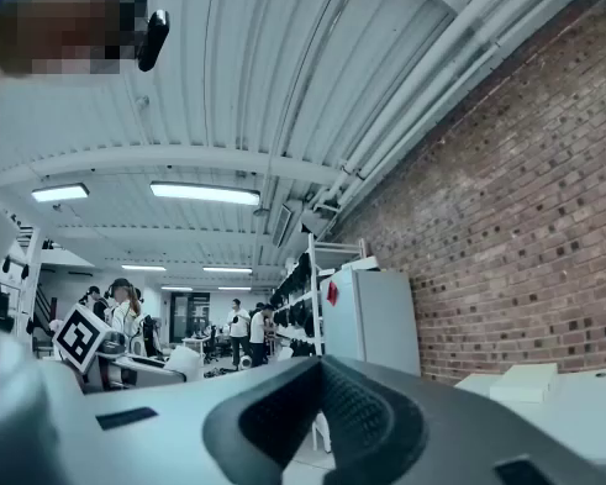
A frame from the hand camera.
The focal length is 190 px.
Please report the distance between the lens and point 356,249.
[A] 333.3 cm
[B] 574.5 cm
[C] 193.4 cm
[C] 193.4 cm
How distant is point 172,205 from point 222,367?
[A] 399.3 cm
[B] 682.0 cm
[A] 399.3 cm
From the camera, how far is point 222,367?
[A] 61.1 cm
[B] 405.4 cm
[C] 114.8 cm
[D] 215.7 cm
[B] 405.4 cm
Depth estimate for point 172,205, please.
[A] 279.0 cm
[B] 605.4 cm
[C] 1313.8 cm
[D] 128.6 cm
[A] 279.0 cm
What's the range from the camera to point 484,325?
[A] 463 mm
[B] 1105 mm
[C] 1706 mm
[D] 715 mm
[D] 715 mm
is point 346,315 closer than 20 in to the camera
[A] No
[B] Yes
[A] No
